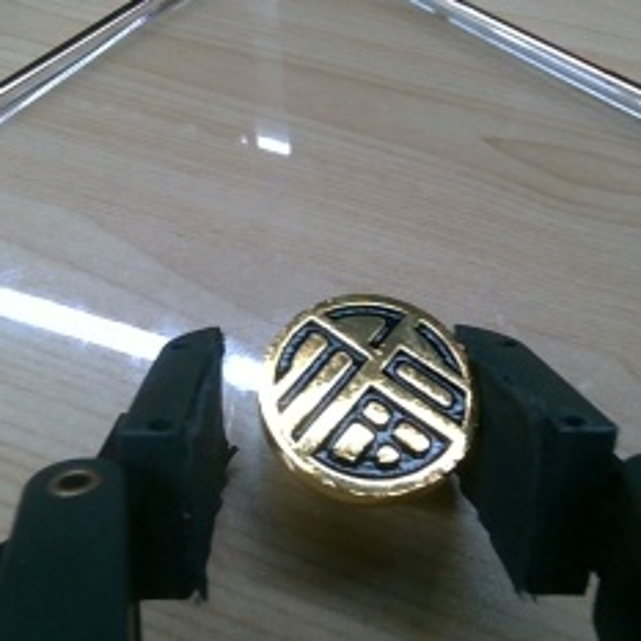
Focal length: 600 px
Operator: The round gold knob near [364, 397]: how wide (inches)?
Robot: 1.2 in.
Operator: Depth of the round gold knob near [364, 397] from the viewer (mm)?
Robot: 90 mm.
